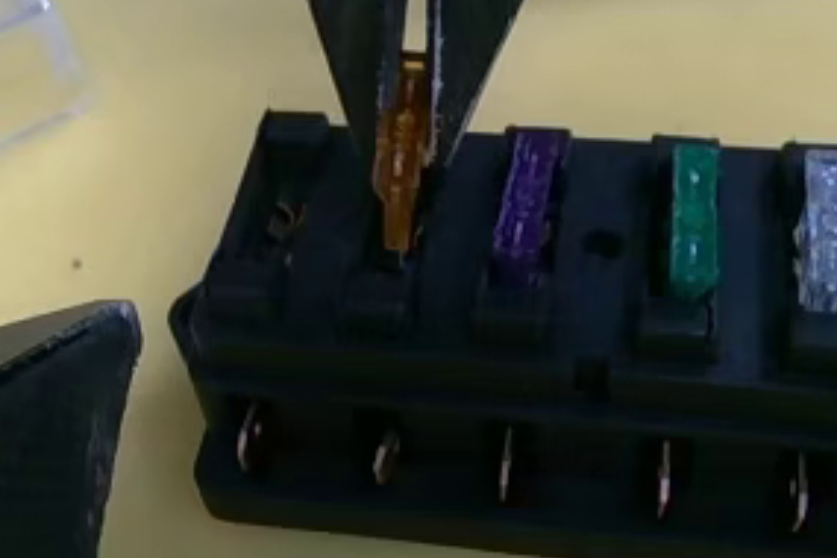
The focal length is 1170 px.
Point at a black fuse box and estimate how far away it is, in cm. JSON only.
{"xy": [582, 412], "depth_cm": 13.1}
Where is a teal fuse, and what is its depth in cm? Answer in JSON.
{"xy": [694, 160], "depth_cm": 14.0}
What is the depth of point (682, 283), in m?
0.129
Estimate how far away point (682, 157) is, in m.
0.141
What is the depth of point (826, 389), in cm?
12.5
